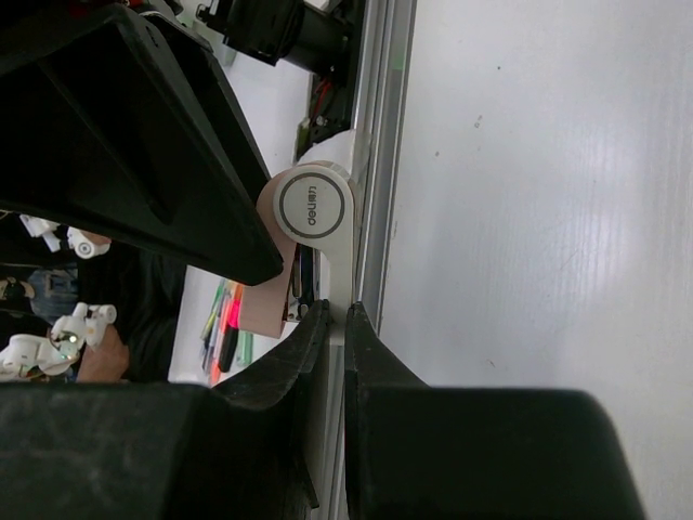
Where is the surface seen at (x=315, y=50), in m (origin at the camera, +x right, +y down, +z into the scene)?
(-0.042, -0.216, 0.442)

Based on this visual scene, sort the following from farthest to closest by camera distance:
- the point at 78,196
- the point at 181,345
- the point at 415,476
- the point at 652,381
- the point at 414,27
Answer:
1. the point at 181,345
2. the point at 414,27
3. the point at 652,381
4. the point at 78,196
5. the point at 415,476

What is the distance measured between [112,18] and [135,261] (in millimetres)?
1139

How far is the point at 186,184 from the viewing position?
0.120 m

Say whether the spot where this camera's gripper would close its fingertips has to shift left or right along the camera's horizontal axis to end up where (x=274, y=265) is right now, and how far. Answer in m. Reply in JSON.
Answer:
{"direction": "left", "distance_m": 0.020}

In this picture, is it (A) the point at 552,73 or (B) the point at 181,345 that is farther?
(B) the point at 181,345

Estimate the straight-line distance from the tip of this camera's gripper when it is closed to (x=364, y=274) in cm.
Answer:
22.7

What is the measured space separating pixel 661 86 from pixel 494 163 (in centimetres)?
9.7

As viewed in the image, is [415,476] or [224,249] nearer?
[415,476]

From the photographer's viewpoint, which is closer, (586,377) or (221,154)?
(221,154)

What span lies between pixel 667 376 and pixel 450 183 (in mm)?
178

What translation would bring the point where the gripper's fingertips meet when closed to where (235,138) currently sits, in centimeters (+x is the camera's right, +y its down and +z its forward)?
(-3.9, -6.3, 0.8)

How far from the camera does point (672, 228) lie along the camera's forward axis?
0.189 m

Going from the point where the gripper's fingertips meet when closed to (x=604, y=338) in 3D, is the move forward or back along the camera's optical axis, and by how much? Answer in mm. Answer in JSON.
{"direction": "forward", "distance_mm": 56}

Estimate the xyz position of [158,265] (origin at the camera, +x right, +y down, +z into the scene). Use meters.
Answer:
(-0.493, 0.022, 1.056)

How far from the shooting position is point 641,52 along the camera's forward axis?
0.214 meters

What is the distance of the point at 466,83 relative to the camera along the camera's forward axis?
0.314 metres

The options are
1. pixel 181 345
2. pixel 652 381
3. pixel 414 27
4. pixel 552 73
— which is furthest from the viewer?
pixel 181 345

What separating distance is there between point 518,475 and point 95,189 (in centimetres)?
12.7

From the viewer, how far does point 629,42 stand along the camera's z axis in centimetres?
22.0

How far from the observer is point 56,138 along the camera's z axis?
0.364 feet

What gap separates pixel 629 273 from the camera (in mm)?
201

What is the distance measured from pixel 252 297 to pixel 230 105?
0.070 metres

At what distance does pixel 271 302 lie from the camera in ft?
0.484

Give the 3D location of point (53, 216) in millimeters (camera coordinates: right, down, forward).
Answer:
(-83, -11, 116)

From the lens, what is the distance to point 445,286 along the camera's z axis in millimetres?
295

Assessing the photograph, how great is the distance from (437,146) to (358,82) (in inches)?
5.61
